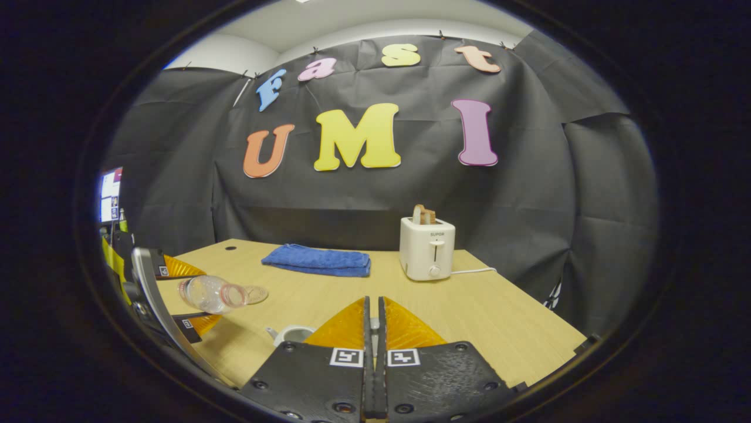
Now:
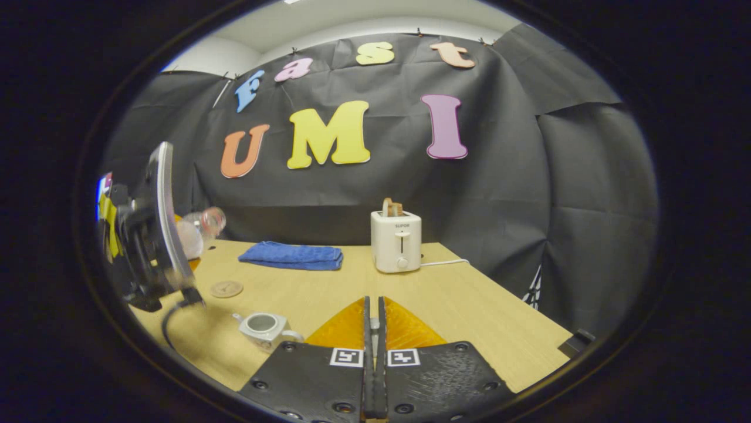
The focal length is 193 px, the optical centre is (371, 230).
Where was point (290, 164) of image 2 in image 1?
[317, 166]
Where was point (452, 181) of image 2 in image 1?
[482, 188]
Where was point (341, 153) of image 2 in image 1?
[370, 156]
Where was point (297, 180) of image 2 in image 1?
[325, 182]
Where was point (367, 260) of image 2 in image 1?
[396, 267]
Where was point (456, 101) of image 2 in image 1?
[486, 106]
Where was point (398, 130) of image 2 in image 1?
[429, 134]
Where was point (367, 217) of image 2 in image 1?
[397, 222]
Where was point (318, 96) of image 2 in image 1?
[345, 97]
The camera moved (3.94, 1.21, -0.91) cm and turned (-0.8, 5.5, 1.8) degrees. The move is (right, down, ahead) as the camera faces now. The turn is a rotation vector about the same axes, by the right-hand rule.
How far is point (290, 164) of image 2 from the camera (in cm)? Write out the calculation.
In image 1: (317, 166)
Lens distortion: too large to triangulate
Depth by eye ≈ 74.8 cm
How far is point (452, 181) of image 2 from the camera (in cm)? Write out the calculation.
In image 1: (482, 188)
Lens distortion: too large to triangulate
Depth by eye ≈ 65.8 cm
